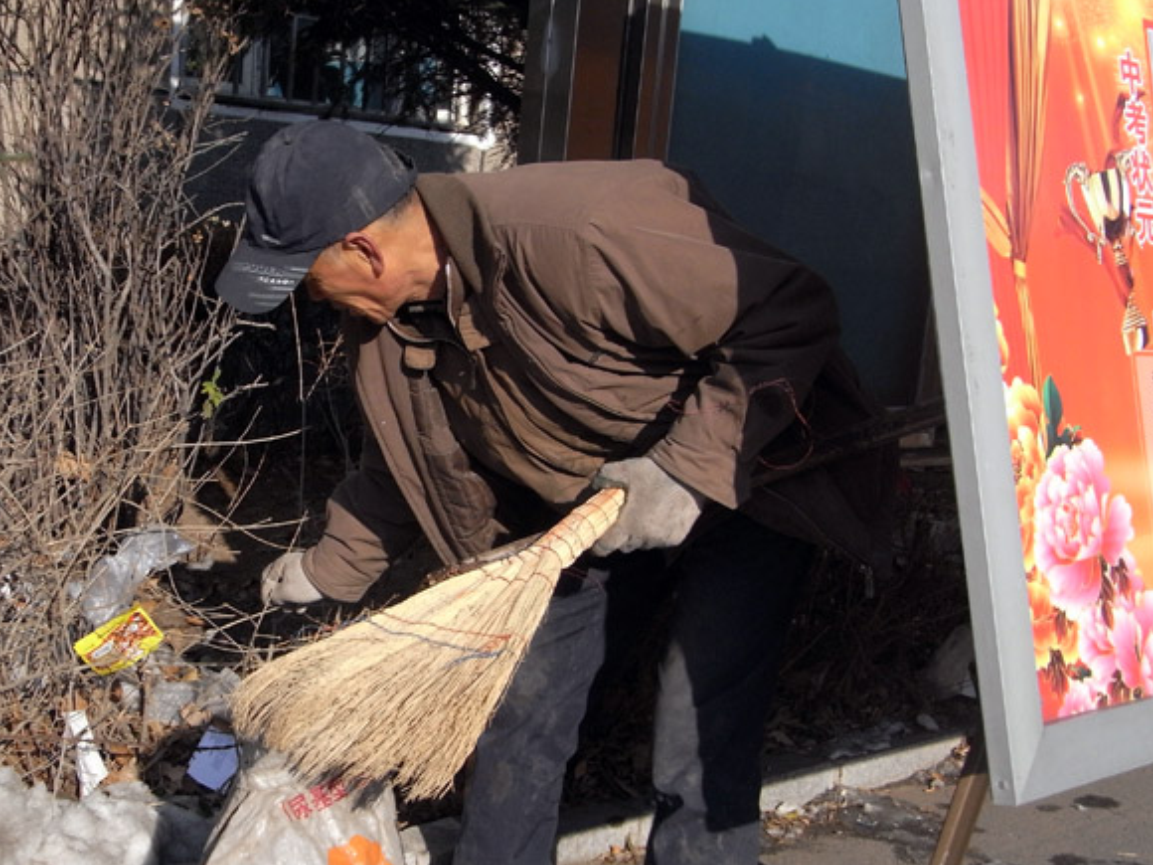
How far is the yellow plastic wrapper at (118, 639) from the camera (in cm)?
340.0
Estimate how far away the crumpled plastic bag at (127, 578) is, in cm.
376.0
